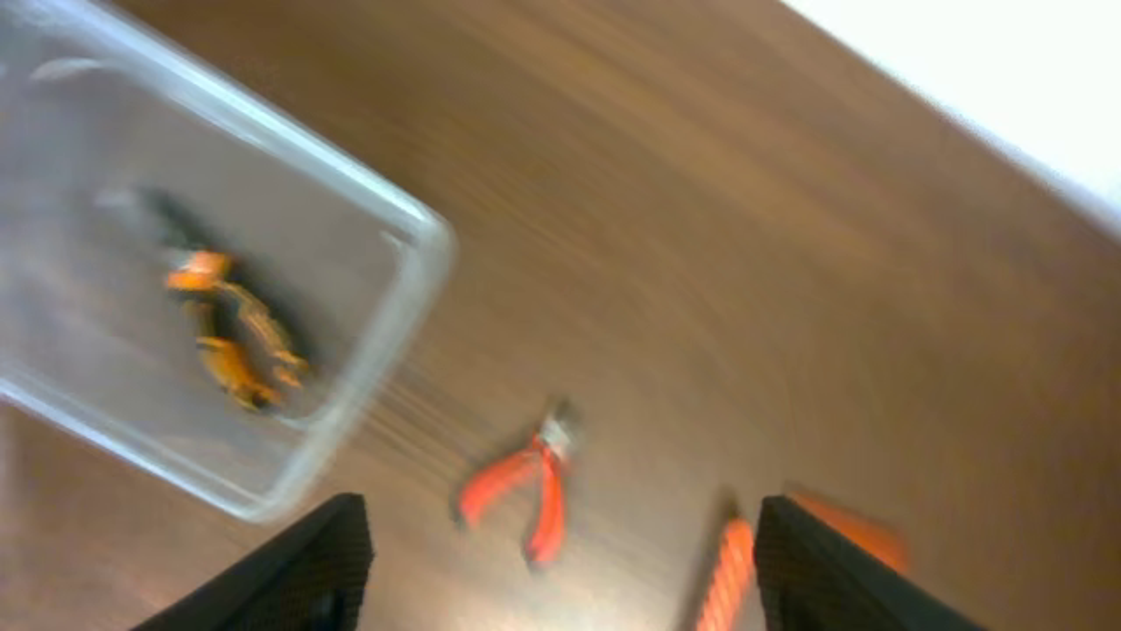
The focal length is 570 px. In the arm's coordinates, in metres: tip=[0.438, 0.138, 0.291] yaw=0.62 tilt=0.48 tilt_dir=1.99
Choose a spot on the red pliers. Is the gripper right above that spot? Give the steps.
Red pliers: pixel (547, 454)
Spot straight below the gripper: (511, 381)
Offset right in the image ~ 0.025 m
Offset up in the image ~ -0.051 m
Image right, in the arm's axes = (cos(yaw), sin(yaw)) = (cos(0.62), sin(0.62)) = (0.814, 0.581)
Image up, in the arm's axes = (-sin(yaw), cos(yaw)) = (-0.581, 0.814)
Move = offset right * image right + offset up * image up = 0.025 * (0.814, 0.581) + (-0.051) * (-0.581, 0.814) = (0.050, -0.027) m
Goal = tip + move = (0.438, 0.138) + (0.050, -0.027) = (0.488, 0.111) m
Length of the move = sqrt(0.050**2 + (-0.027)**2) = 0.057 m
Lined up (within 0.02 m)? 0.057 >= 0.02, so no
